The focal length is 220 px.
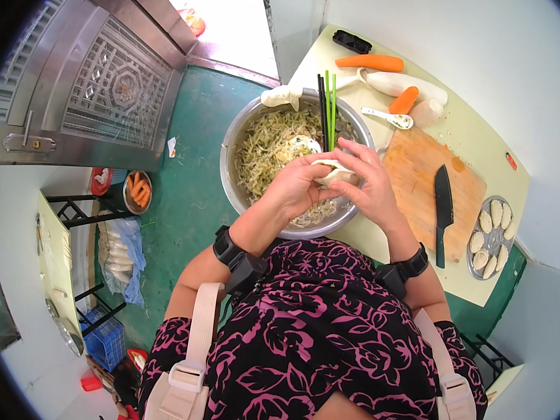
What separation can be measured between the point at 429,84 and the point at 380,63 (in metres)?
0.146

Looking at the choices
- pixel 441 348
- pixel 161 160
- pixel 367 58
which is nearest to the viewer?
pixel 441 348

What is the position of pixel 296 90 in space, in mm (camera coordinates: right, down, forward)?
(30, -256, 408)

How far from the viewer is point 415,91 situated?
0.363 metres

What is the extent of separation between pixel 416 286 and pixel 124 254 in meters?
1.698

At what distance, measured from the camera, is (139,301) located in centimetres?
141.8

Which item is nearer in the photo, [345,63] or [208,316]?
[208,316]

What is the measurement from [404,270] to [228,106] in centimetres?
131.0

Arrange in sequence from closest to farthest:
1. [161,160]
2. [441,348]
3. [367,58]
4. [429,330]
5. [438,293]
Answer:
[441,348] → [429,330] → [438,293] → [367,58] → [161,160]

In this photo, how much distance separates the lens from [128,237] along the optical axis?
4.008 feet

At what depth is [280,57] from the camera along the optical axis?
72.6 centimetres

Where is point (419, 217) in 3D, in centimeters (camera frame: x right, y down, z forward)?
(36.8, 2.1, 48.4)

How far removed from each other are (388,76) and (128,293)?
2.102 m

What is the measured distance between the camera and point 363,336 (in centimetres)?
17.1

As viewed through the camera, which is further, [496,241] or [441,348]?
[496,241]

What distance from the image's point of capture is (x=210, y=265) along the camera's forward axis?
292mm

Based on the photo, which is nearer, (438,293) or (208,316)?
(208,316)

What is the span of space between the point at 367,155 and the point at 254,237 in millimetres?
192

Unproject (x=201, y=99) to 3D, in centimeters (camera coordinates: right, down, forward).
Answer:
(-54.1, -73.8, 124.4)

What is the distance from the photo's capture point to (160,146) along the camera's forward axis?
1.255m

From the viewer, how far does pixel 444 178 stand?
0.465 m

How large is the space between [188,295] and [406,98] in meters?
0.597

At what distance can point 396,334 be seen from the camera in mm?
169
